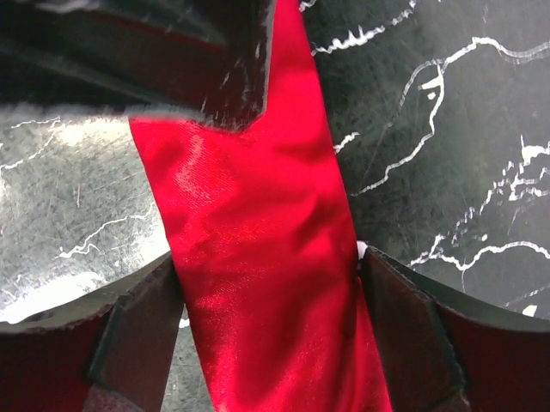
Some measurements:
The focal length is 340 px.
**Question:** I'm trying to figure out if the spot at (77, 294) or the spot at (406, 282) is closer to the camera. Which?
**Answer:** spot at (406, 282)

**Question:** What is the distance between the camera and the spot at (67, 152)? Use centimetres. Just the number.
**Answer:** 14.2

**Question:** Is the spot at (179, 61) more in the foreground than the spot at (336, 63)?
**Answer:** Yes

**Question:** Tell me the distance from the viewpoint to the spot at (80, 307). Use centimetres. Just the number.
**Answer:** 8.0

